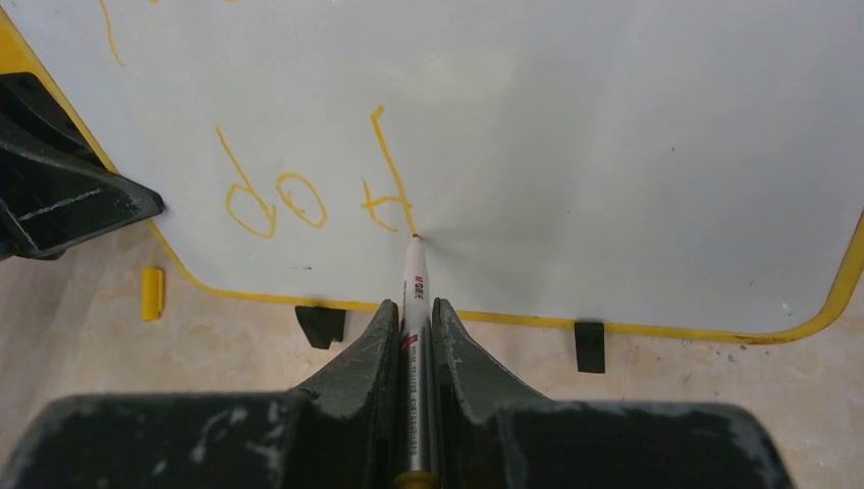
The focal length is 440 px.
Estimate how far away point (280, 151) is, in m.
0.203
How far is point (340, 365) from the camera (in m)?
0.091
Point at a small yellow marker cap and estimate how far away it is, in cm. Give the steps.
Location: (154, 275)
Edges: (153, 268), (153, 320)
Size in pixels = 320 - 268 = 52 px
True size ~ 4.0 cm
Depth = focal length * true size / size in pixels = 440 * 4.0 / 52 = 33.8 cm
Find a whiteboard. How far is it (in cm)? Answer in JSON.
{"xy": [619, 173], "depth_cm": 15.7}
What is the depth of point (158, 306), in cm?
33.8
